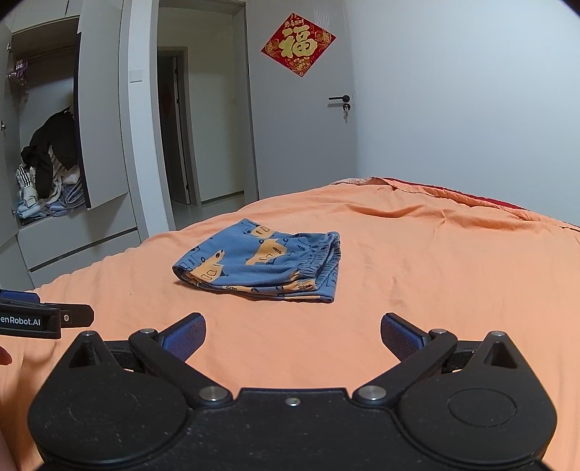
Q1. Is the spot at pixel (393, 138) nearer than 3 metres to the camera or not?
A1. yep

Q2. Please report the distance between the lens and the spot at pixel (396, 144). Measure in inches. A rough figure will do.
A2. 68 inches

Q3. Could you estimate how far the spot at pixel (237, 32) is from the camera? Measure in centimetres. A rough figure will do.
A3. 178 centimetres

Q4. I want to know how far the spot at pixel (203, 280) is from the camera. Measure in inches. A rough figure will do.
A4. 14 inches

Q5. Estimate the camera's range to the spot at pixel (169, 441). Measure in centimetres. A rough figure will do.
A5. 4 centimetres

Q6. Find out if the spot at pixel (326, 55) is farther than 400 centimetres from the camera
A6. nope

